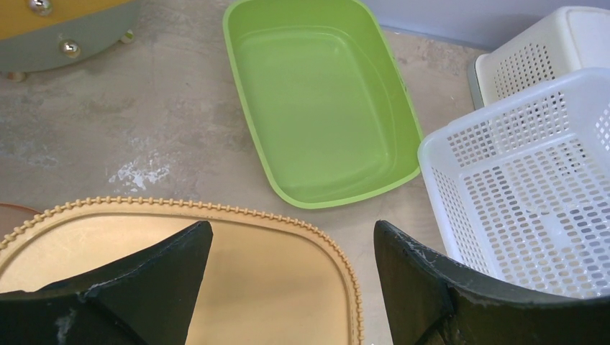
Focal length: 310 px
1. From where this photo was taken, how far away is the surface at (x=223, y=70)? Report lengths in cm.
52.5 centimeters.
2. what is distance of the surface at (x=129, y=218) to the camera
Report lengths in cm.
16.5 centimeters.
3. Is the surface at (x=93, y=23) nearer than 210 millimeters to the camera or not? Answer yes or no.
No.
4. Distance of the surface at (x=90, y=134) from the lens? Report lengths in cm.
43.9 centimeters.
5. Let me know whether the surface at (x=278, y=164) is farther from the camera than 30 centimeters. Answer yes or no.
Yes.
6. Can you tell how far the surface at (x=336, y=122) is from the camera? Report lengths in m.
0.565 meters.
